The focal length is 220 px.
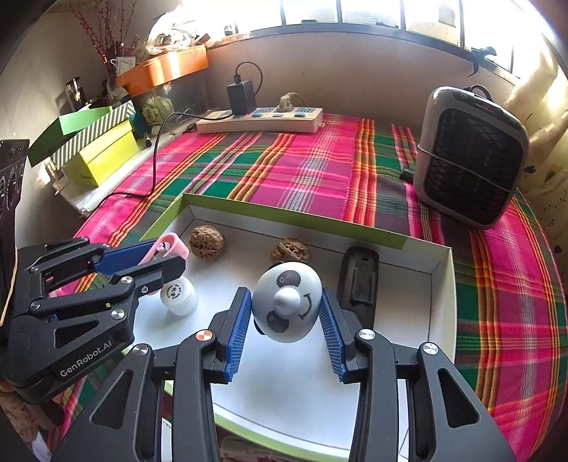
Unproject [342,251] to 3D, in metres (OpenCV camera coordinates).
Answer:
(0.047, 0.010, 0.168)

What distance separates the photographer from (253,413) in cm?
10.2

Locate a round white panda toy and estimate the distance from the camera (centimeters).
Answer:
[288, 302], 10.4 centimeters

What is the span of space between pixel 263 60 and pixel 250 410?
2.080 feet

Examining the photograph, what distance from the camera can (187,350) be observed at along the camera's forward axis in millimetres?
67

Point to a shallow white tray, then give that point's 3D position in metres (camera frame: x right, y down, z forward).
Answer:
(442, 306), at (0.108, 0.046, 0.113)

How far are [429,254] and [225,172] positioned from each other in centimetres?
25.3

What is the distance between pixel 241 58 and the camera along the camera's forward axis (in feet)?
1.39

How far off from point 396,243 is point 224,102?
0.62m

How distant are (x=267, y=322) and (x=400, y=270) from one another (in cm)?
11.3

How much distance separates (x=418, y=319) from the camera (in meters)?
0.13

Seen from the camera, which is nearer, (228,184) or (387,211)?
(387,211)

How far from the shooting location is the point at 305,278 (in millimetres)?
112

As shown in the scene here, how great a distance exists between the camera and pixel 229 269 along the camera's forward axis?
0.17 meters

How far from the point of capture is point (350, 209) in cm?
20.8

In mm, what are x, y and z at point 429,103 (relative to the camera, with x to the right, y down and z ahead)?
(138, -126, 141)

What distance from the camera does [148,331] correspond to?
141mm

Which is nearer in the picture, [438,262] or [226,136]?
[438,262]

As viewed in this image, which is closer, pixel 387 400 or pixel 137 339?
pixel 387 400
